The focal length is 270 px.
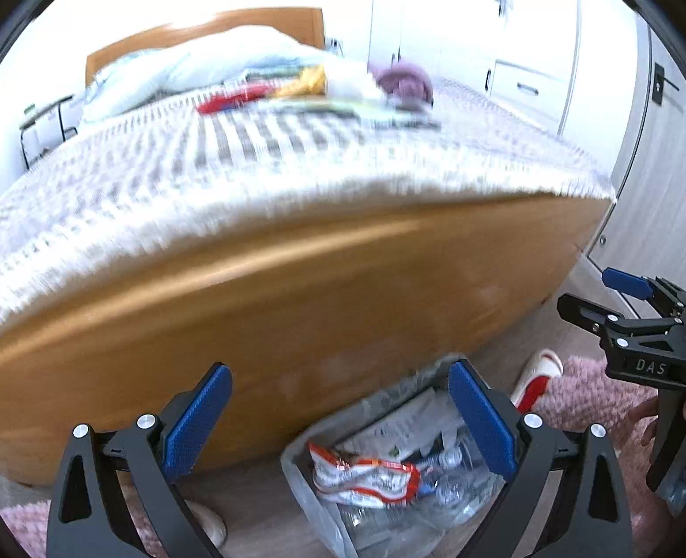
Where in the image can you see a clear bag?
(400, 486)

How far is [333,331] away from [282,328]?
0.121ft

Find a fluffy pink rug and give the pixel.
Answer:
(599,402)

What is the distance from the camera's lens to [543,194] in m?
0.195

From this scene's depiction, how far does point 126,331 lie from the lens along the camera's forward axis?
96 millimetres

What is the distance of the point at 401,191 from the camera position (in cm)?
13.6

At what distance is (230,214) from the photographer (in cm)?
11.0

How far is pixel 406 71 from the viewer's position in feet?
0.845

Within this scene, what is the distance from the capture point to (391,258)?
0.494 ft

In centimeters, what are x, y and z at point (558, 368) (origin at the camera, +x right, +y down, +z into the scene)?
(49.5, 19.9, 45.3)

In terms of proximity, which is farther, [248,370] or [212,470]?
[212,470]

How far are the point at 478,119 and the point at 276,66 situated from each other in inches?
37.12

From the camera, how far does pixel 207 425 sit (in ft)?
0.265

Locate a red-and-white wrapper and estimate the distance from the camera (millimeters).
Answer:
(365, 477), 246 millimeters

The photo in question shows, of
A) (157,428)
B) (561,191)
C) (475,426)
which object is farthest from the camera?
(561,191)

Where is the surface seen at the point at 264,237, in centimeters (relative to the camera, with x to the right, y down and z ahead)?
(-3.6, -2.0, 12.2)

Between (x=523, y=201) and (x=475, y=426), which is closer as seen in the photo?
(x=475, y=426)

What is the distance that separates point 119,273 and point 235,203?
0.065m

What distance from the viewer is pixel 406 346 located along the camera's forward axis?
24.4 centimetres

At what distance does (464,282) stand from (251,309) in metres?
0.170
